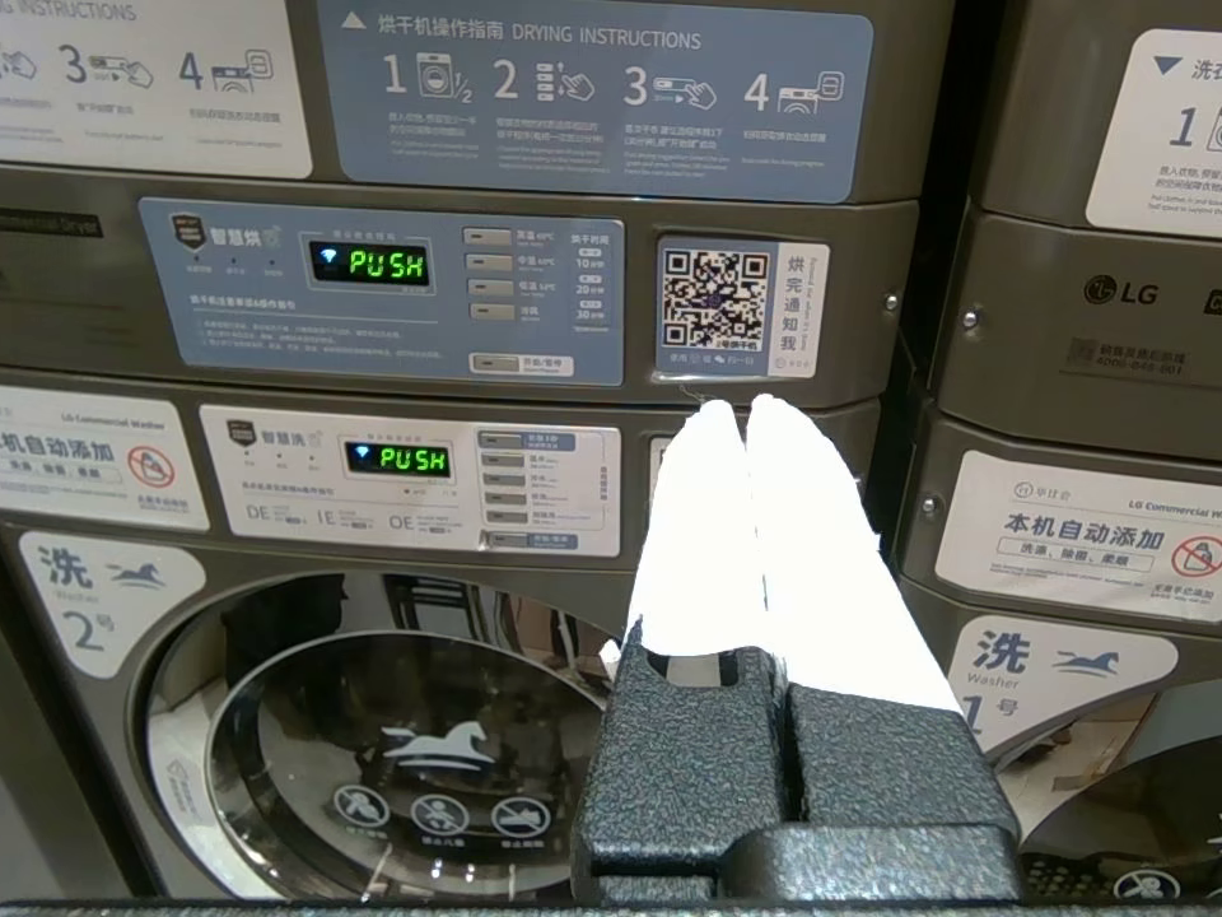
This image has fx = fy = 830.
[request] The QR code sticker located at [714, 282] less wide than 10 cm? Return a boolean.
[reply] true
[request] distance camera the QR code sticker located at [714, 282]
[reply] about 48.9 cm
